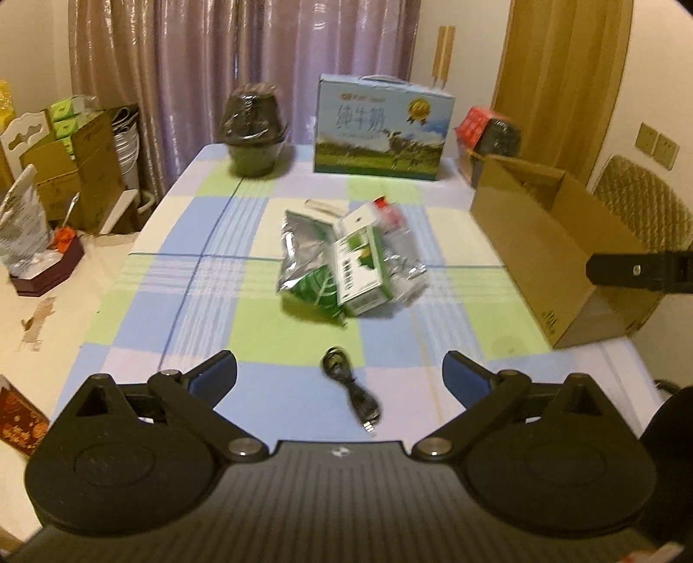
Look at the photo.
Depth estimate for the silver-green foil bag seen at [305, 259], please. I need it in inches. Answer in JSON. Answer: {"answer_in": 15.5}
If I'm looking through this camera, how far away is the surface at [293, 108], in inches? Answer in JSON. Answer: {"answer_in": 57.0}
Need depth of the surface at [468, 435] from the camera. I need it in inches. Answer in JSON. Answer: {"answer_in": 2.5}
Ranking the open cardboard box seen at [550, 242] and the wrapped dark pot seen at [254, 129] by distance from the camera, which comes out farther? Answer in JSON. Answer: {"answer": "wrapped dark pot"}
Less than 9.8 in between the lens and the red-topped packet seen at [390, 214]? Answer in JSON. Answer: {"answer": false}
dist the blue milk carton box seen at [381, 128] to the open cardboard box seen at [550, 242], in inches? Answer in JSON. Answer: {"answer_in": 15.6}
